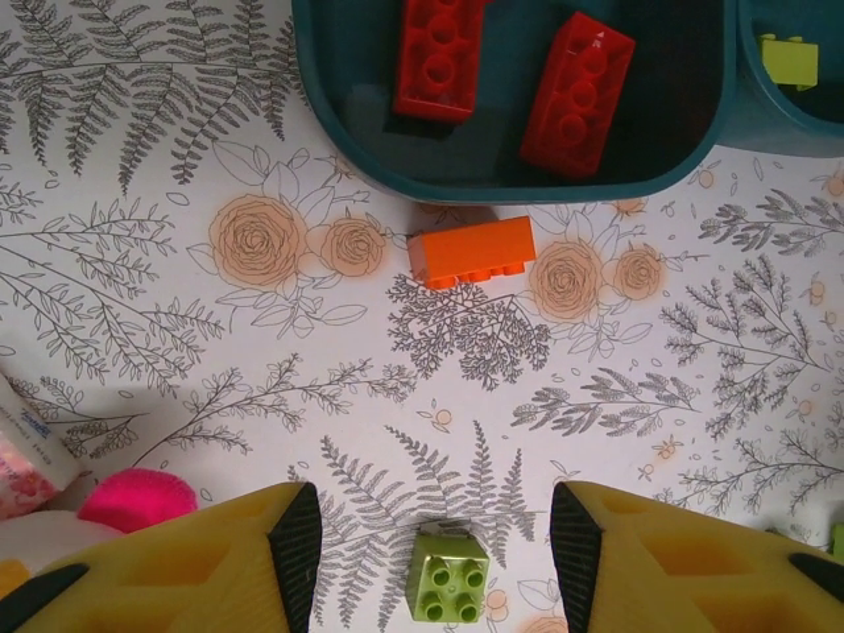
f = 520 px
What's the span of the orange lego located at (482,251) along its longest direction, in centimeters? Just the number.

5.2

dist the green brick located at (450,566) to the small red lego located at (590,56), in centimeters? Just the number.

23.7

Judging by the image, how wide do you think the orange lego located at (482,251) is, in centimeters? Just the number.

2.4

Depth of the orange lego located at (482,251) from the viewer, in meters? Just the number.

0.212

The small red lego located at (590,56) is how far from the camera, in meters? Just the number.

0.228

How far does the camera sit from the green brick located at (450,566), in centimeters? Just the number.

23.0

